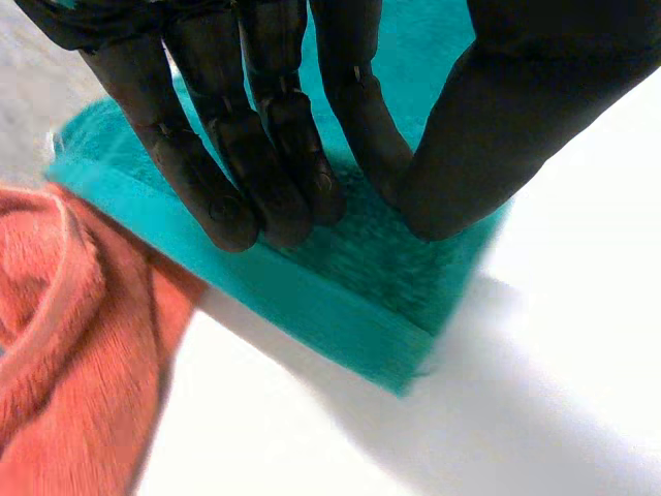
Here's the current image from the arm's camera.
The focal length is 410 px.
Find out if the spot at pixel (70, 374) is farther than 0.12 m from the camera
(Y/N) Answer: Y.
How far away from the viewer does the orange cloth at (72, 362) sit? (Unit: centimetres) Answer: 17.0
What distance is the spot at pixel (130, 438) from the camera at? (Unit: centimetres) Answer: 18.2
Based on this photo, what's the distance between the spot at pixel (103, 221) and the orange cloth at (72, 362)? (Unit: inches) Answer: 2.9
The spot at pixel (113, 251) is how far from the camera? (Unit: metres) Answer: 0.200
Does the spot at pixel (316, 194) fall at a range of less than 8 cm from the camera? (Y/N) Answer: N.
